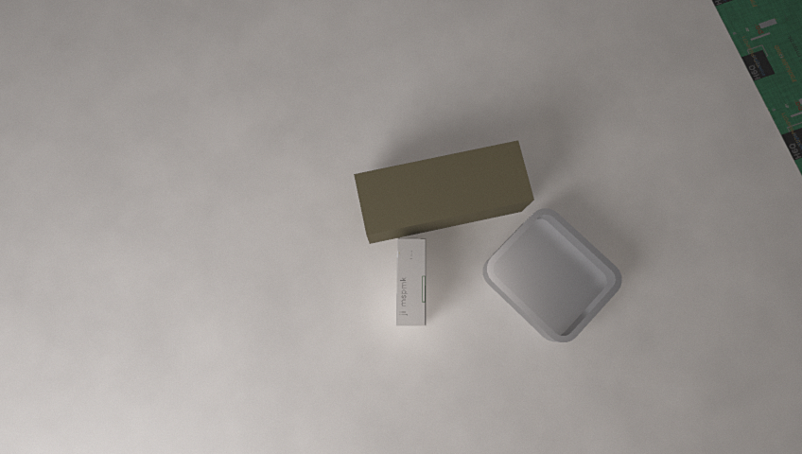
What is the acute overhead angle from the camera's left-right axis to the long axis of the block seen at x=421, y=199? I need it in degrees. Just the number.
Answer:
12
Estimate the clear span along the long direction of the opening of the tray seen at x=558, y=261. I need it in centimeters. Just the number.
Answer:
7
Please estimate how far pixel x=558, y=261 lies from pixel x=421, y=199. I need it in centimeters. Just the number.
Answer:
12
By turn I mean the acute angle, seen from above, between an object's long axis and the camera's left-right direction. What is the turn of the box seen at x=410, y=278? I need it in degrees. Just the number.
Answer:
89
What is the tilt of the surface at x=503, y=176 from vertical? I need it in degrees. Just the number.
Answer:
90
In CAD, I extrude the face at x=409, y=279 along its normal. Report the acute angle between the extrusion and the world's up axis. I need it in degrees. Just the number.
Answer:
0
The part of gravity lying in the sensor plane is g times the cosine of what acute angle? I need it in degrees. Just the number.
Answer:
79
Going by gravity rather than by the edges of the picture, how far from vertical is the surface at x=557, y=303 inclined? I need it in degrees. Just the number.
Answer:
90
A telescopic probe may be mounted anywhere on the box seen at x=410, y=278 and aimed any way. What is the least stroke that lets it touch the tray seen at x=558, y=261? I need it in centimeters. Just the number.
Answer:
4
